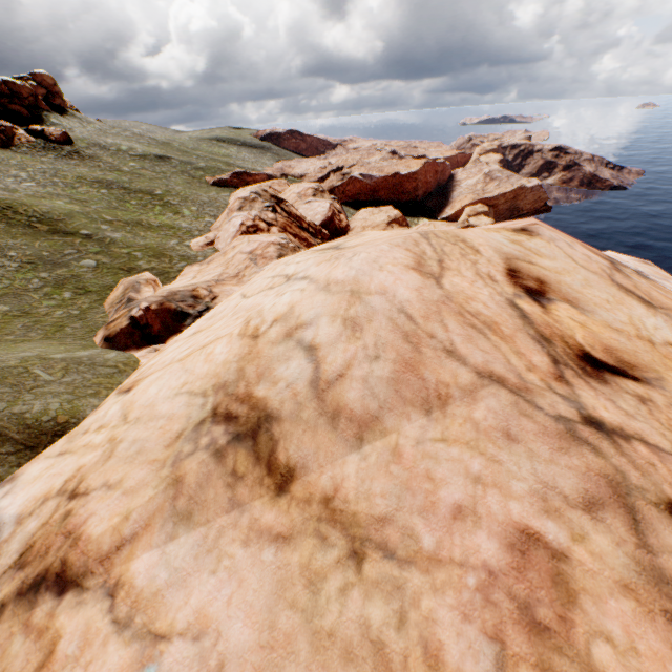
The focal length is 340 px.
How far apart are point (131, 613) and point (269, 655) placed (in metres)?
1.23

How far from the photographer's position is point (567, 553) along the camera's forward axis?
8.30ft

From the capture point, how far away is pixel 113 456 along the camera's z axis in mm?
3932

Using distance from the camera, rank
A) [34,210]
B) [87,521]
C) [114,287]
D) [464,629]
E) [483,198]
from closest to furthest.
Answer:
[464,629] → [87,521] → [114,287] → [34,210] → [483,198]

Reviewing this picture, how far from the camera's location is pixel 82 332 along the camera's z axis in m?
23.4

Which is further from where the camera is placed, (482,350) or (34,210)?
(34,210)

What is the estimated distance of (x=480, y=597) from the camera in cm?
235

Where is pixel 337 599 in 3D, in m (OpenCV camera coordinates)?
(0.01, 1.96, 2.51)

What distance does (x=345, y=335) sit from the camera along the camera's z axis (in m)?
4.03

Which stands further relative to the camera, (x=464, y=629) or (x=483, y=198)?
(x=483, y=198)

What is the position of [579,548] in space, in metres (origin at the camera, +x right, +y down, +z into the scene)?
(1.85, 1.62, 2.56)

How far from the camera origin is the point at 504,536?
2.61 metres

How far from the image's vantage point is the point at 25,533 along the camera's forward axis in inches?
136

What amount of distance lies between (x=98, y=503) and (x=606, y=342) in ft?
21.3

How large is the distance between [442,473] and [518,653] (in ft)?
3.93

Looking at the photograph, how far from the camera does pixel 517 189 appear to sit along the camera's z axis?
233 feet

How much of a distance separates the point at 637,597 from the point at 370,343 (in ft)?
9.58

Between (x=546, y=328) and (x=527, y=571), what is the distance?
3168 millimetres

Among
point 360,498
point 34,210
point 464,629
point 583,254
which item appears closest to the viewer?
point 464,629

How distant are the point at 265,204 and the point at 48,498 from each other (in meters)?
44.4

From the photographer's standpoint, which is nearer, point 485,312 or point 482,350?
point 482,350

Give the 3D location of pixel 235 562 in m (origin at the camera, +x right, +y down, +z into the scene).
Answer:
(-0.84, 1.90, 2.82)

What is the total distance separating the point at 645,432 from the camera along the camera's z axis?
3350 mm
